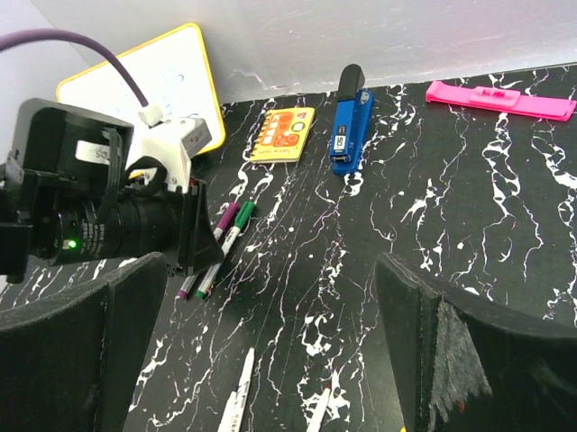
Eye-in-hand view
The lateral shift required before the jaws line up with the purple-ended pen is 70 millimetres to the left.
Ignoring sideways offset, the purple-ended pen is ahead of the fingertips along the gripper's pointing direction by 223 millimetres.
